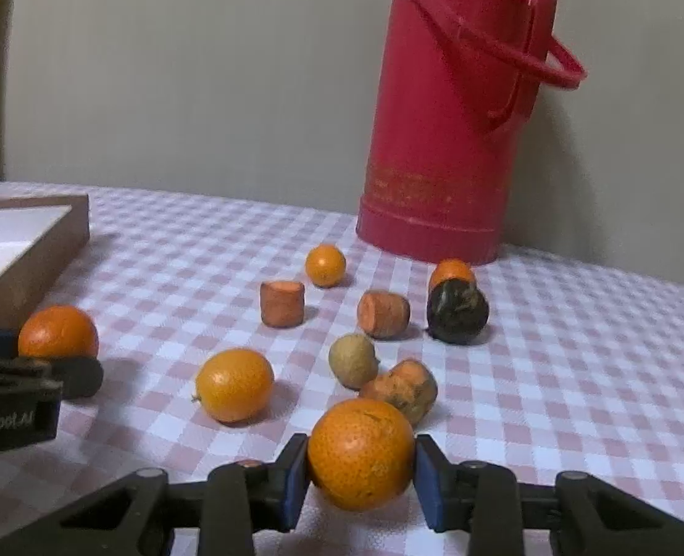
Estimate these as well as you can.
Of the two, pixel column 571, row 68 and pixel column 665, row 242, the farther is pixel column 665, row 242.
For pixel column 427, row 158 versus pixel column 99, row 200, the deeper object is pixel column 99, row 200.
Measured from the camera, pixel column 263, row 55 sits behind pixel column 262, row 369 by 34 cm.
